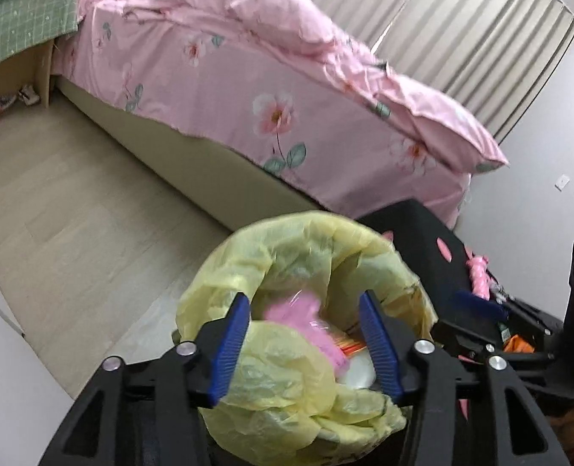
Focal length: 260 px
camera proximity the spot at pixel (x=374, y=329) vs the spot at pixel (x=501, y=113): spot at pixel (x=374, y=329)
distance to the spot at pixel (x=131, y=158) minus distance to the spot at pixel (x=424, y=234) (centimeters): 50.9
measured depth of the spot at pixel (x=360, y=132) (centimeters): 51.0
